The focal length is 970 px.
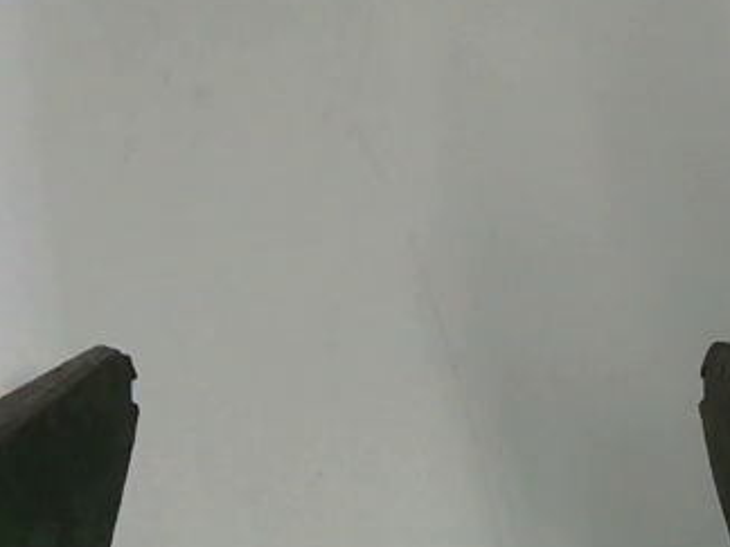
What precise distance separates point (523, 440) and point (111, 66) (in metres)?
0.385

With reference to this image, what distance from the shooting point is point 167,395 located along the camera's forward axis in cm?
56.0

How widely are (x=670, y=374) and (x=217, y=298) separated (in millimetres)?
263

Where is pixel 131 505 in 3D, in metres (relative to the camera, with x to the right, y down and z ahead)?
(-0.132, 0.132, 0.561)

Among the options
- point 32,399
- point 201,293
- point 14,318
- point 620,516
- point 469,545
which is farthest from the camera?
point 14,318

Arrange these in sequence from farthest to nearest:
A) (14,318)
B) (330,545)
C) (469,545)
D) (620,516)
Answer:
(14,318), (330,545), (469,545), (620,516)

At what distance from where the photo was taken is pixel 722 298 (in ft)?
1.269

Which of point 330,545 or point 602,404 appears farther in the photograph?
point 330,545

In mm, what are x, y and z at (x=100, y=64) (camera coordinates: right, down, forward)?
(-175, -140, 653)

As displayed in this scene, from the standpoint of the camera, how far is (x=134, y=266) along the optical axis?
59.7 cm

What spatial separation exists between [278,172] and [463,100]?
0.119 m

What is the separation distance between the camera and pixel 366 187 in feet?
1.653

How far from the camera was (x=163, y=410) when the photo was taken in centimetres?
56.0

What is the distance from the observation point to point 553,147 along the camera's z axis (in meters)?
0.444

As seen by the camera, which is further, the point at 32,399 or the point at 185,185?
the point at 185,185

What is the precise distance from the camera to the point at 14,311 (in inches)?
25.88

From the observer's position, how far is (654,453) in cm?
39.2

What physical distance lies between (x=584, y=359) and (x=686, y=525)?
0.263ft

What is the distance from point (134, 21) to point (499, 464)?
0.389 m

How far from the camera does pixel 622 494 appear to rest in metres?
0.397

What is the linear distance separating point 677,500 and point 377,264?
0.187 m

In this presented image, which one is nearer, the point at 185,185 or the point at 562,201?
the point at 562,201

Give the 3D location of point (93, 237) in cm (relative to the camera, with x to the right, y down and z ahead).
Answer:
(-17.1, -2.3, 62.4)
